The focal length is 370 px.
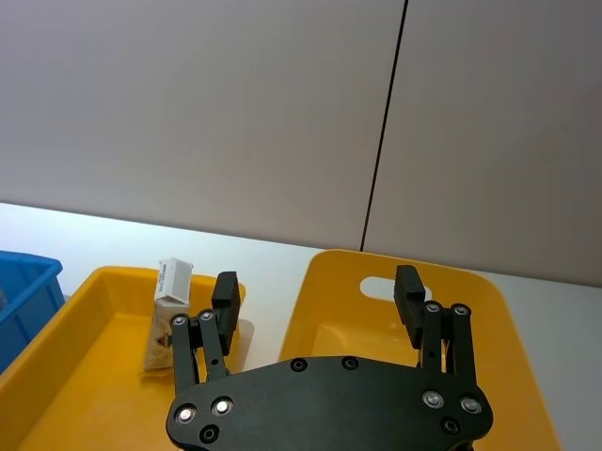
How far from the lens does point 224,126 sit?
1.655ft

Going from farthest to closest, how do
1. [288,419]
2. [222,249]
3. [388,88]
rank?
[222,249]
[388,88]
[288,419]

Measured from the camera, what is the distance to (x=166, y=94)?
19.20 inches

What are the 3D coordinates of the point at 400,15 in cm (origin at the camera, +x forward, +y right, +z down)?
(39.7, 10.6, -22.7)

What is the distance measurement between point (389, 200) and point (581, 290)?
1.089ft

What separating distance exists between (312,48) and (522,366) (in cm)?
39.2

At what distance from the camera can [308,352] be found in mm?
421

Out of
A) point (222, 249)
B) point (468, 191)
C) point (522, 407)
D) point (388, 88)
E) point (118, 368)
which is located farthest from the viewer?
point (222, 249)

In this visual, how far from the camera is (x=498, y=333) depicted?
1.197 feet

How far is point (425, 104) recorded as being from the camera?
0.447 metres

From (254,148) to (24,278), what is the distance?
1.058ft

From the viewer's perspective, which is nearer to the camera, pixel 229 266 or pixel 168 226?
pixel 229 266

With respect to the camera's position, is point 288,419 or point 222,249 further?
point 222,249

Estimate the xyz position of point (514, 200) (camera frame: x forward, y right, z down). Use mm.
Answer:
(498, 289, -33)

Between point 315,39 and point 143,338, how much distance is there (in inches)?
15.71

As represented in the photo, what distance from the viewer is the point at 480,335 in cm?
39.5

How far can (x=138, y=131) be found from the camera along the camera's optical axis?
1.725ft

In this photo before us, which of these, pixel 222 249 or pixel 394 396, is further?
pixel 222 249

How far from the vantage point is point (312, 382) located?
0.381 ft

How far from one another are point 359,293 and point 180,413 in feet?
1.113

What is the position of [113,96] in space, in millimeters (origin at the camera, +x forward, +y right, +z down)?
(499, -257, -176)

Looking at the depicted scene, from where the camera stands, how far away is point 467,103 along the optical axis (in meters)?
0.436

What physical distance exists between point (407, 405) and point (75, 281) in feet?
1.672
